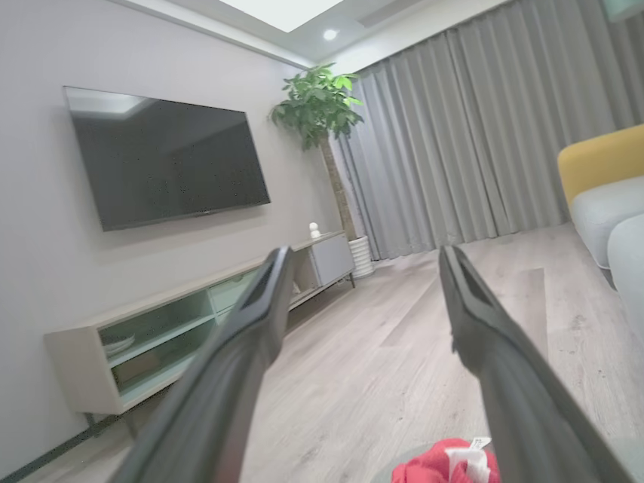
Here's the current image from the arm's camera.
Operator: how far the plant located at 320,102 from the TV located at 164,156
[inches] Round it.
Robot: About 56 inches apart.
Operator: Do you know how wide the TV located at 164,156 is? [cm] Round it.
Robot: It's about 71 centimetres across.
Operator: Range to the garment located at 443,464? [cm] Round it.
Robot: Estimated at 28 centimetres.
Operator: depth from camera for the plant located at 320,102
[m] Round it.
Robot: Close to 3.08 metres.
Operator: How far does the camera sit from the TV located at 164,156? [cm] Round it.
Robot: Approximately 208 centimetres.
